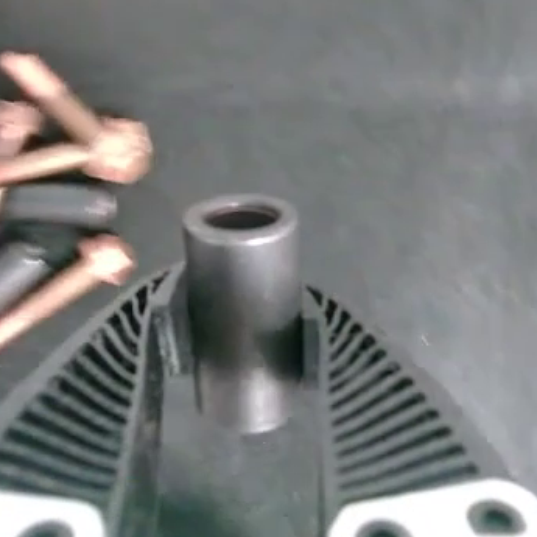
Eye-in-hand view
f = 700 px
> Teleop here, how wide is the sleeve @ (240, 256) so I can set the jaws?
2.0 cm
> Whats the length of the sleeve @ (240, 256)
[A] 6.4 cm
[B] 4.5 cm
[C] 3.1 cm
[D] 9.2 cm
B
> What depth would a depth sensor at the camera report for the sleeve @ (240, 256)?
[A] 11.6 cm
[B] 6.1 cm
A
